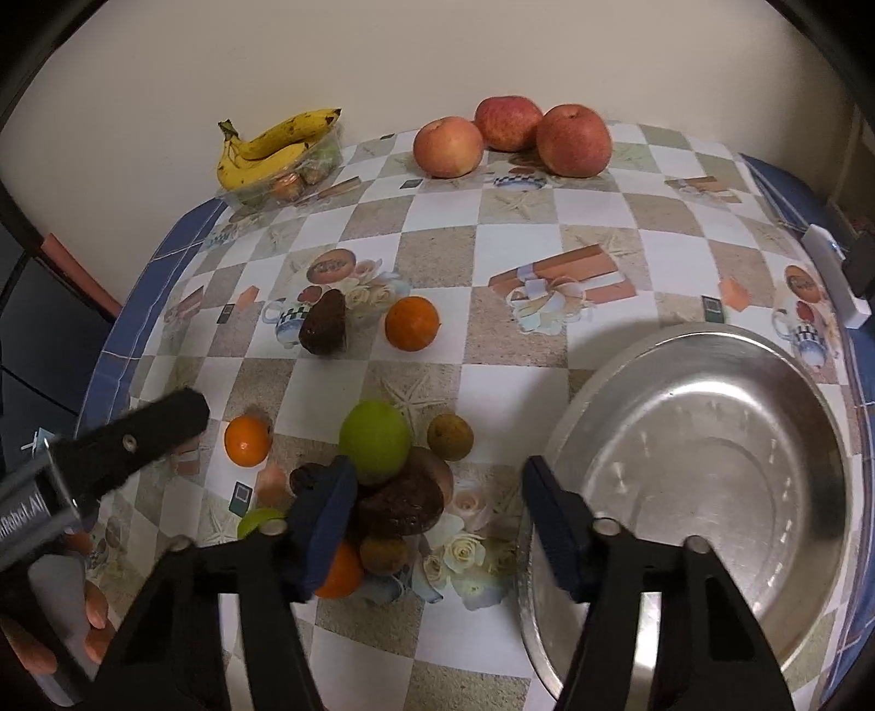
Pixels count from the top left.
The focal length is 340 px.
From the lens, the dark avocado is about 0.224 meters away.
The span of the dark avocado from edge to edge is 0.031 meters.
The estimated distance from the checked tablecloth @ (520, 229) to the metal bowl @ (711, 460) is 0.215 meters.
